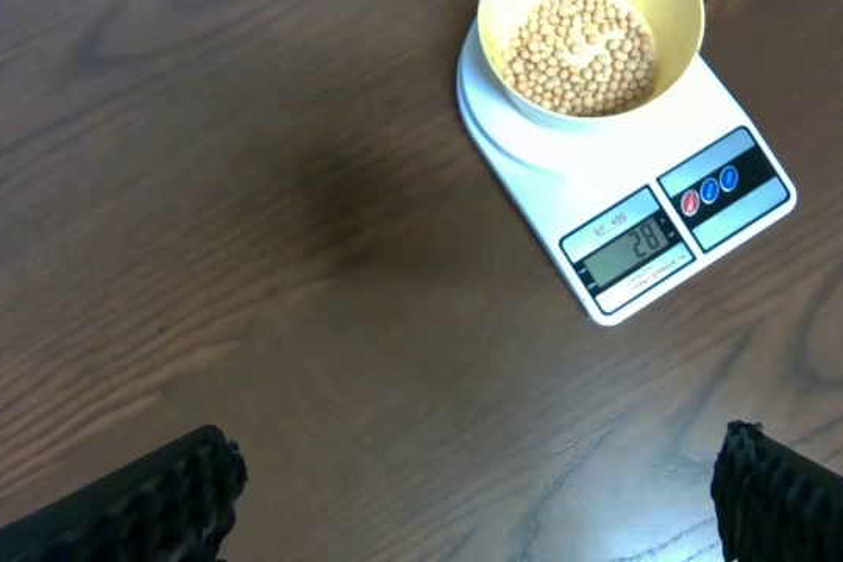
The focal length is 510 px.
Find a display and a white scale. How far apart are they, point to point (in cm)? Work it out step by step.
Display: pixel (642, 241), depth ≈ 31.0 cm
White scale: pixel (645, 195), depth ≈ 31.2 cm
Gap across the image ≈ 2.8 cm
Depth gap = 31.2 - 31.0 = 0.2 cm
Distance = √(gap across the image² + depth gap²) = √(2.8² + 0.2²) = 2.8 cm
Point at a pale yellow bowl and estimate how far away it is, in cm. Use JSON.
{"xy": [673, 39], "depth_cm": 28.7}
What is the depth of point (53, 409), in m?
0.326
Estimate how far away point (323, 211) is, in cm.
34.2
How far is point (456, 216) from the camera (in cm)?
33.7
